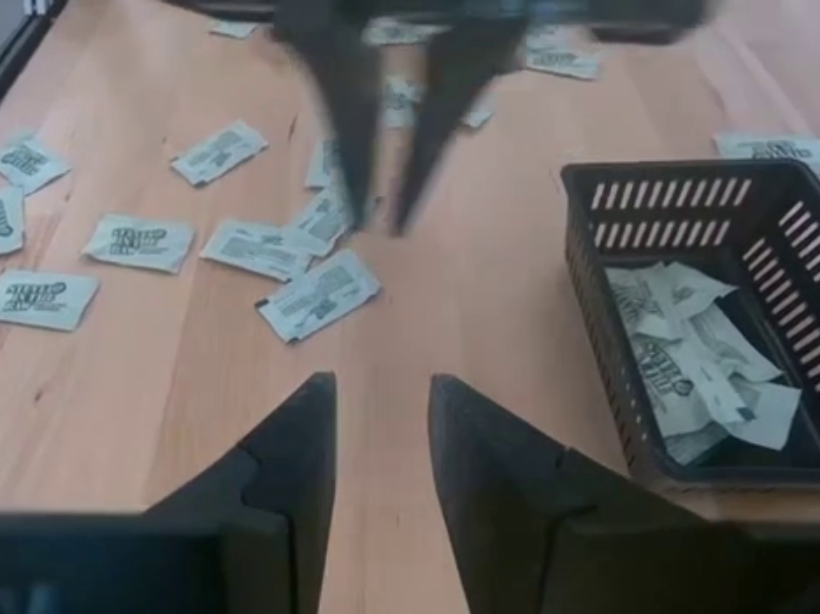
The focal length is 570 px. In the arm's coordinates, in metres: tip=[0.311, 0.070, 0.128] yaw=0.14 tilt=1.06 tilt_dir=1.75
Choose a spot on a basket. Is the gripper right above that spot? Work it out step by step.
Basket: at (741, 218)
Spot straight below the gripper: (382, 600)
Gap right in the image ≈ 0.192 m
Gap up in the image ≈ 0.168 m
Image right, in the arm's axes = (cos(yaw), sin(yaw)) = (cos(0.14), sin(0.14)) = (0.990, 0.140)
Image up, in the arm's axes = (-sin(yaw), cos(yaw)) = (-0.140, 0.990)
Move = gap right × image right + gap up × image up = 0.192 × (0.990, 0.140) + 0.168 × (-0.140, 0.990) = (0.167, 0.193) m
New position = tip + move = (0.311, 0.070) + (0.167, 0.193) = (0.478, 0.263) m
Distance to move = √(0.167² + 0.193²) = 0.255 m
Lined up (within 0.02 m)? 0.255 ≥ 0.02, so no
